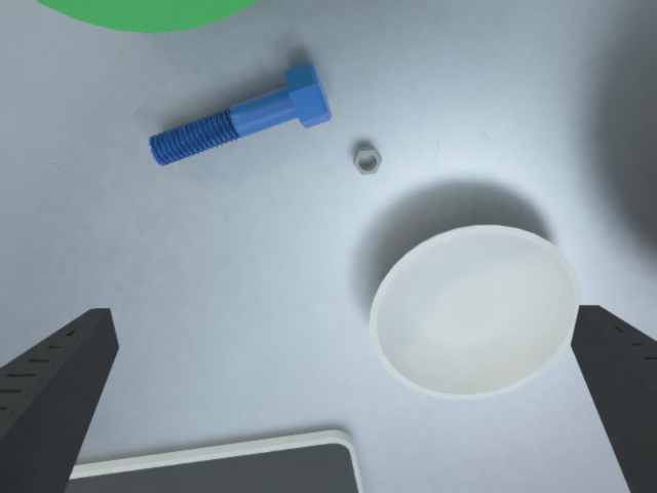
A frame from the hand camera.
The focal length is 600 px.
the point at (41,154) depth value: 23 cm
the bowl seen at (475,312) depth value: 26 cm
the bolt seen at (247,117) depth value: 21 cm
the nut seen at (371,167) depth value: 23 cm
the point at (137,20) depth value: 16 cm
